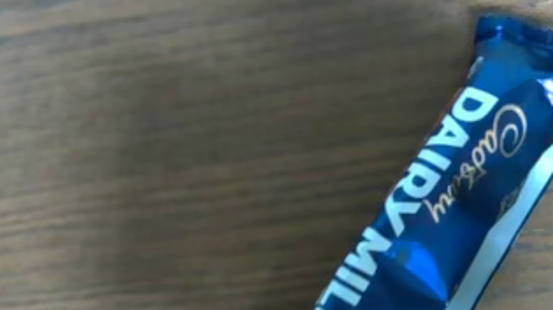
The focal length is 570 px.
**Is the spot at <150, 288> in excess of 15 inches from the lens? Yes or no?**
No.

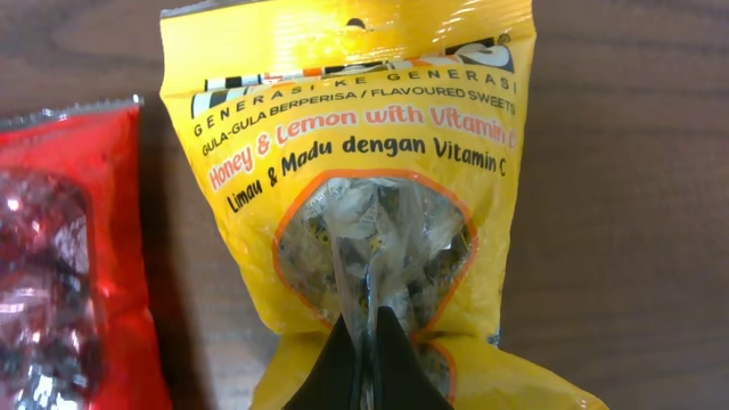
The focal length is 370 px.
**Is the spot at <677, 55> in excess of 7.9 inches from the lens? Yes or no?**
No.

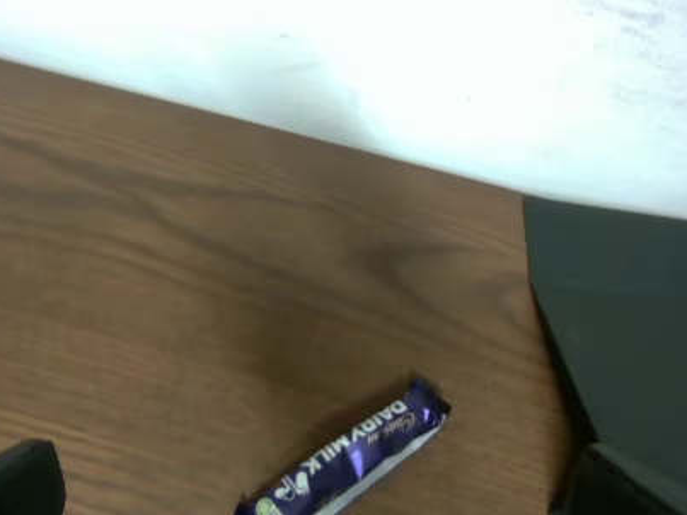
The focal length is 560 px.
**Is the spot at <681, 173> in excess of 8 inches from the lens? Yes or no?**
Yes.

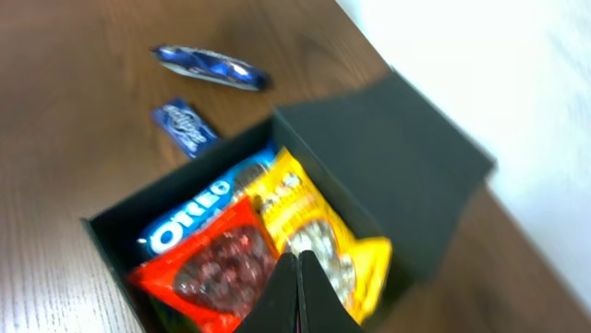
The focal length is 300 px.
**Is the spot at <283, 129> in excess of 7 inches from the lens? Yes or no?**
Yes.

